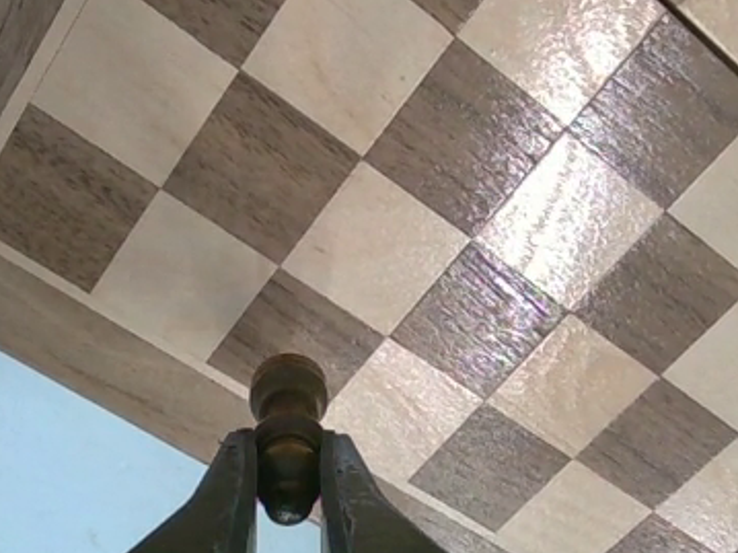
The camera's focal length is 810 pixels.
The difference in camera distance, the board at column 541, row 233 minus the surface at column 157, row 52, is 2.4 cm.
Between the board at column 541, row 233 and the surface at column 480, row 190, the distance is 1.7 cm.
The real-world distance between the surface at column 157, row 52 and the surface at column 101, row 521 is approximately 14.1 cm.
